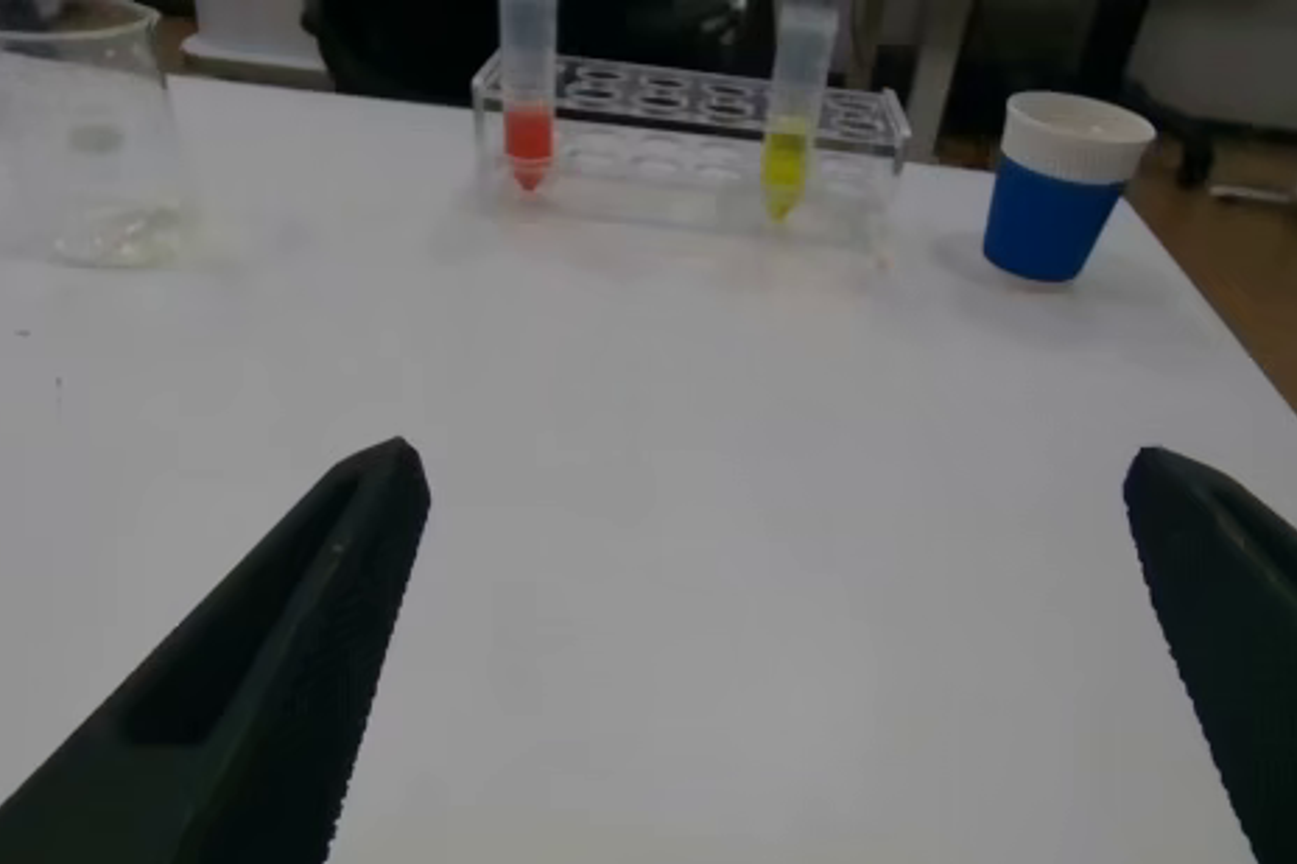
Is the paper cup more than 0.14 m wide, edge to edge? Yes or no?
no
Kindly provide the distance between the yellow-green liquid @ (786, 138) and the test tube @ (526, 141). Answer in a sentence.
A straight line from the yellow-green liquid @ (786, 138) to the test tube @ (526, 141) would be 0.145 m long.
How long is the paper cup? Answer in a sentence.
In the real world, the longest dimension of the paper cup is about 0.096 m.
